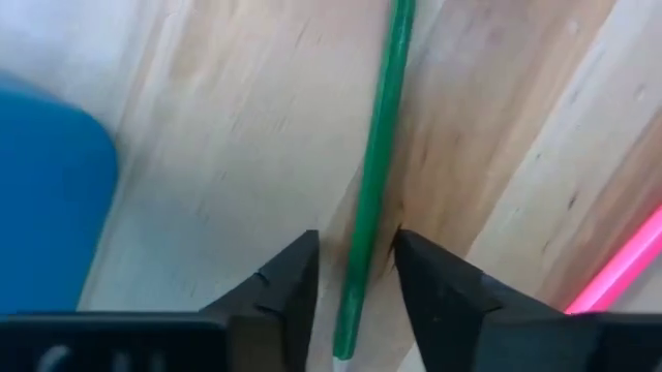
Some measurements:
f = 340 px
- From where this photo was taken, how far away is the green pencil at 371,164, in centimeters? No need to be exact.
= 10
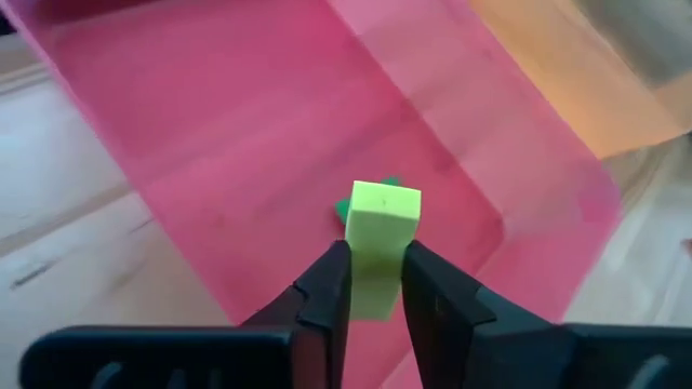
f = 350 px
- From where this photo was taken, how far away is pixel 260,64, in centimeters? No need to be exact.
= 21
